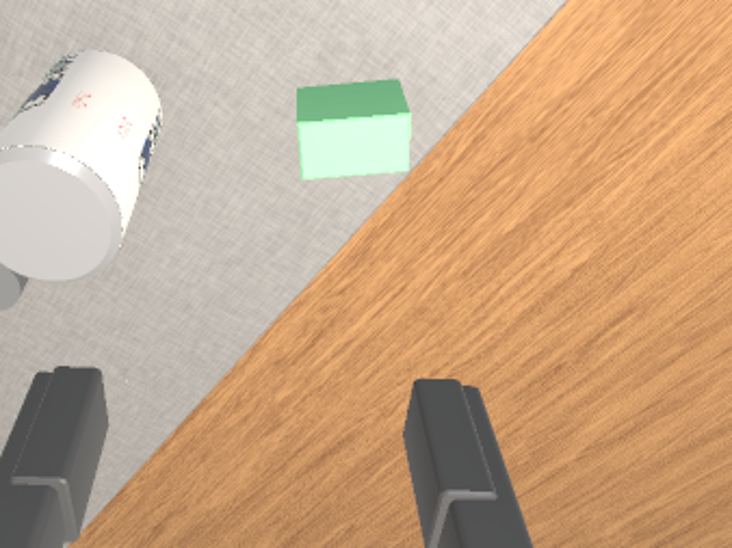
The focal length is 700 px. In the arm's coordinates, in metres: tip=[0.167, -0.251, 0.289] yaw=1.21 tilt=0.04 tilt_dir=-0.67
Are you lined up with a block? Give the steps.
Block: pixel (354, 128)
Where the gripper would land: (276, 32)
Offset right in the picture ~ 0.039 m
Offset up in the picture ~ -0.030 m
Picture right, in the arm's axes = (cos(yaw), sin(yaw)) = (cos(1.21), sin(1.21)) = (0.353, 0.936)
Picture up, in the arm's axes = (-sin(yaw), cos(yaw)) = (-0.936, 0.353)
Move = offset right * picture right + offset up * picture up = 0.039 * (0.353, 0.936) + (-0.030) * (-0.936, 0.353) = (0.042, 0.026) m
Goal = tip + move = (0.167, -0.251) + (0.042, 0.026) = (0.209, -0.225) m
Distance to move = sqrt(0.042**2 + 0.026**2) = 0.049 m
Lined up (within 0.02 m)? 0.049 >= 0.02, so no
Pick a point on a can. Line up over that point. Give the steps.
Can: pixel (66, 170)
Where the gripper would land: (276, 32)
Offset right in the picture ~ -0.080 m
Offset up in the picture ~ -0.018 m
Picture right, in the arm's axes = (cos(yaw), sin(yaw)) = (cos(1.21), sin(1.21)) = (0.353, 0.936)
Picture up, in the arm's axes = (-sin(yaw), cos(yaw)) = (-0.936, 0.353)
Move = offset right * picture right + offset up * picture up = -0.080 * (0.353, 0.936) + (-0.018) * (-0.936, 0.353) = (-0.011, -0.081) m
Goal = tip + move = (0.167, -0.251) + (-0.011, -0.081) = (0.156, -0.332) m
Distance to move = sqrt((-0.011)**2 + (-0.081)**2) = 0.082 m
Lined up already (within 0.02 m)? 0.082 >= 0.02, so no
